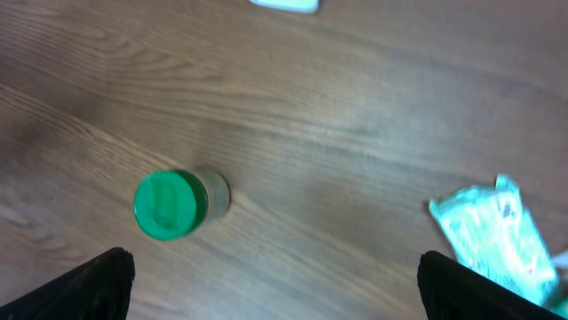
Q: Suppose the teal packet at column 482, row 217 is moved to where the green-lidded jar now sits. Which way does it go in the image, right or left?
A: left
Q: If the teal packet at column 482, row 217 and the green-lidded jar swapped places, which way would the teal packet at column 482, row 217 have to move across the image, right or left?
A: left
